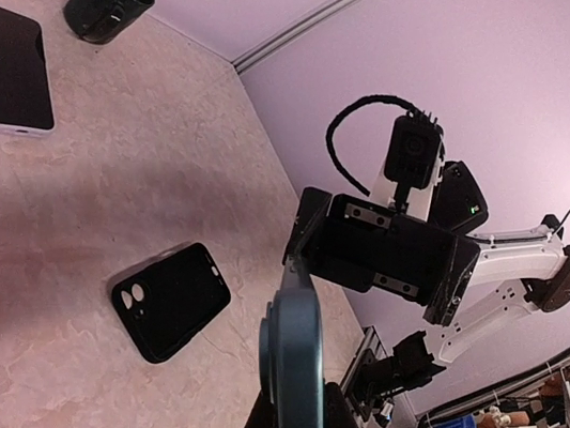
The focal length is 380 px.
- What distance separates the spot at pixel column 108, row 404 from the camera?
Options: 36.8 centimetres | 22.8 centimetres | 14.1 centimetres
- 22.8 centimetres
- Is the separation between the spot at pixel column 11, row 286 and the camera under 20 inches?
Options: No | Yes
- Yes
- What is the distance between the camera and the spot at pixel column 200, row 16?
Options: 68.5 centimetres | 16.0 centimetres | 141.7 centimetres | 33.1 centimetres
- 68.5 centimetres
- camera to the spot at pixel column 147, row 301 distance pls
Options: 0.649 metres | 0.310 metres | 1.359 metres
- 0.310 metres
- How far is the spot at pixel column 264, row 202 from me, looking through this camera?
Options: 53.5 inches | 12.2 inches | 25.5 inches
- 25.5 inches
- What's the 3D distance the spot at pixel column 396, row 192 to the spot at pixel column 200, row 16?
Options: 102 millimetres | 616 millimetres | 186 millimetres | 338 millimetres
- 616 millimetres
